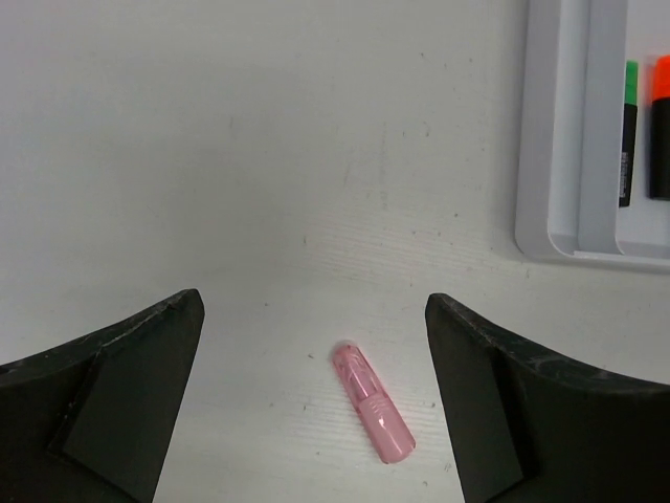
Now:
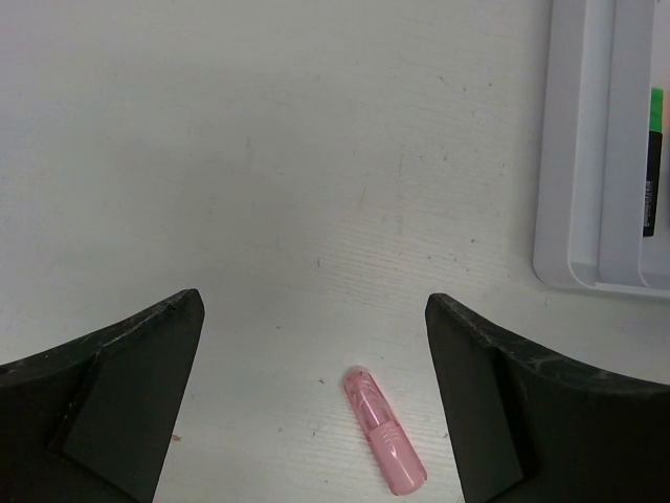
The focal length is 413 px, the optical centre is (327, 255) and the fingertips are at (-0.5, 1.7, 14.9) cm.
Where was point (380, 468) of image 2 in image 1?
[370, 438]
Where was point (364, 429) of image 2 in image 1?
[353, 401]
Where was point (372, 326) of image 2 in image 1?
[359, 301]
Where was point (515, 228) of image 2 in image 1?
[497, 202]
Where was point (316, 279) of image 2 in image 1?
[303, 256]
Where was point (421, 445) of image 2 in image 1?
[409, 415]
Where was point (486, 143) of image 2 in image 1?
[467, 118]
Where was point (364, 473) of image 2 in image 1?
[355, 443]
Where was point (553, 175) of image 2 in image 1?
[532, 149]
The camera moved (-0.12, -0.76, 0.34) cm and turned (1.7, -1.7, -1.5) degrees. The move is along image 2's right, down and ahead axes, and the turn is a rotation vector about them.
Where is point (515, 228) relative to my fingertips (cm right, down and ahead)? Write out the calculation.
In image 1: (497, 202)
Lens distortion: small
With the camera's turn undone = (497, 202) rotated by (-1.7, 1.7, 1.5) degrees = (512, 218)
Shift in y = 218 - 228 = -10 px
Pixels from centre = 218 - 255 = -37 px
Depth = (focal length * move down - pixels from centre * move ahead) / shift = (413 * (-0.76) - (-37) * 0.34) / (-10) = (-313.88 - (-12.58)) / (-10) = -301.3 / (-10) = 30.1 cm
Right of the camera ≈ 13.9 cm
Down from the camera ≈ -1.9 cm
From the fingertips = (right, down, depth) - fingertips = (13.9, -1.9, 30.1) - (-0.5, 1.7, 14.9) = (14.4, -3.6, 15.2) cm
If I closed now, would that point be between the fingertips? no
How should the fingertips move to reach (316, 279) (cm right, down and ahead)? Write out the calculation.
In image 1: (303, 256)
Lens distortion: small
With the camera's turn undone = (303, 256) rotated by (-1.7, 1.7, 1.5) degrees = (315, 268)
Shift in y = 268 - 279 = -11 px
Pixels from centre = 268 - 255 = 13 px
Depth = (focal length * move down - pixels from centre * move ahead) / shift = (413 * (-0.76) - 13 * 0.34) / (-11) = (-313.88 - 4.42) / (-11) = -318.3 / (-11) = 28.9 cm
Right of the camera = (x - centre x) * depth / focal length = (316 - 327) * 28.9 / 413 = -0.8 cm
Down from the camera = (y - centre y) * depth / focal length = (279 - 255) * 28.9 / 413 = 1.7 cm
From the fingertips = (right, down, depth) - fingertips = (-0.8, 1.7, 28.9) - (-0.5, 1.7, 14.9) = (-0.3, 0.0, 14.0) cm
If I closed now, would that point be between the fingertips? no
